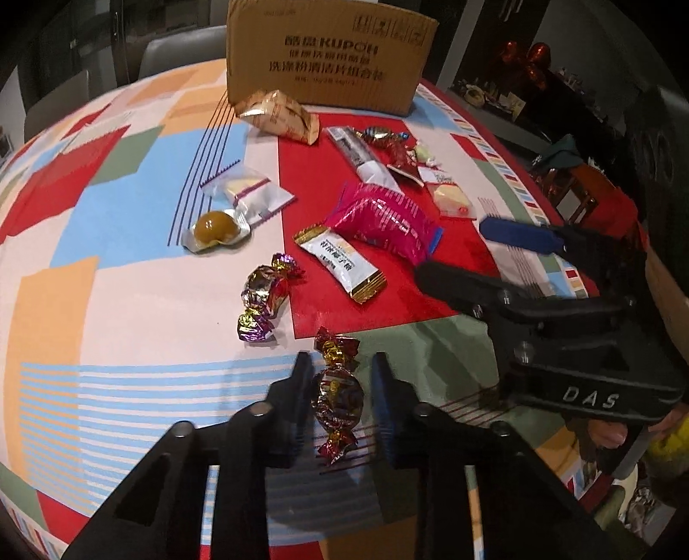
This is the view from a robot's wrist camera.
More than 7.5 in between the camera and the spot at (x=132, y=427)? Write 1 for yes and 0 for no.
0
More than 4 in between the camera and the spot at (x=223, y=254)? Write 1 for yes and 0 for no.
1
More than 120 in between the camera and the spot at (x=457, y=85)? Write 1 for yes and 0 for no.
0
More than 20 in between the camera and the spot at (x=361, y=179)? Write 1 for yes and 0 for no.
0
